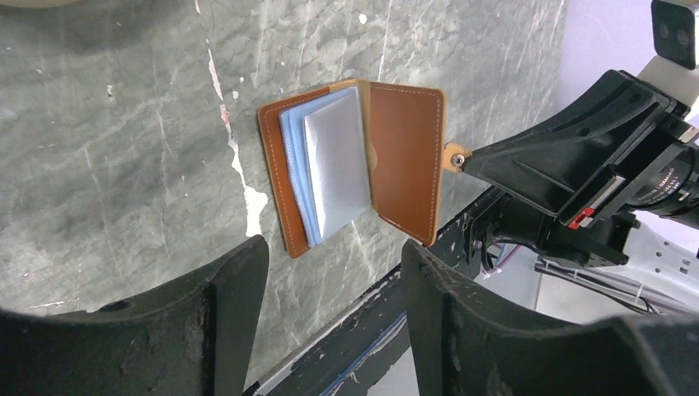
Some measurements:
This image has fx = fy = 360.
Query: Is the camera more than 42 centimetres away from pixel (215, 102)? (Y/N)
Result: N.
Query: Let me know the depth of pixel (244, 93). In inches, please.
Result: Roughly 7.7 inches.
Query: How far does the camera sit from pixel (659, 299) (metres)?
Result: It's about 0.661 metres away.
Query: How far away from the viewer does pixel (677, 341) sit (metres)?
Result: Around 0.033 metres.
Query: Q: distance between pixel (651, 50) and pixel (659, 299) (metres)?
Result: The distance is about 0.448 metres.
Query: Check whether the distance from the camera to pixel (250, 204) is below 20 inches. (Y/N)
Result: Y.
